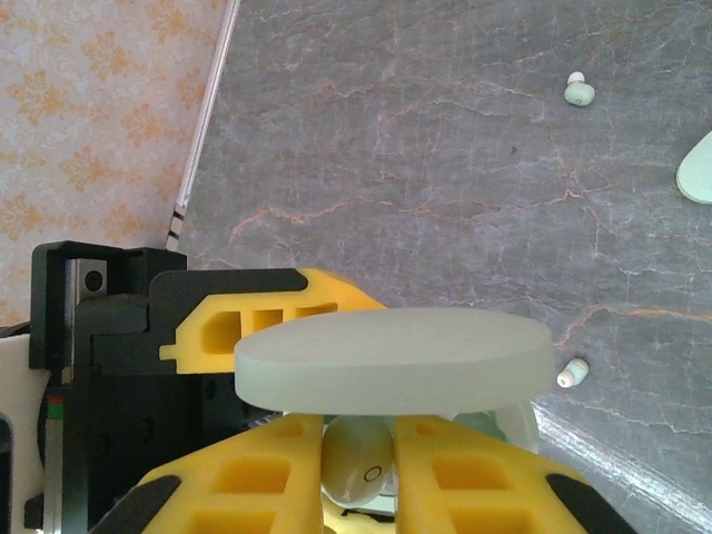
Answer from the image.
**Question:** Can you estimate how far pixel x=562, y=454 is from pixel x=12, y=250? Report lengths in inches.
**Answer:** I get 25.2 in.

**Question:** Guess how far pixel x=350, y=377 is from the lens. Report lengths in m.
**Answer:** I'd estimate 0.066 m.

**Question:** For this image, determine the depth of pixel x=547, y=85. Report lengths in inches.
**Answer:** 14.0 in, roughly.

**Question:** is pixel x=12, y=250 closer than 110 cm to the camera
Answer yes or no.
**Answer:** Yes

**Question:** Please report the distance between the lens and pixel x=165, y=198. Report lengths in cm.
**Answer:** Roughly 66.4 cm.

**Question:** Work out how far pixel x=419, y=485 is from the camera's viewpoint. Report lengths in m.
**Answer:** Roughly 0.061 m.

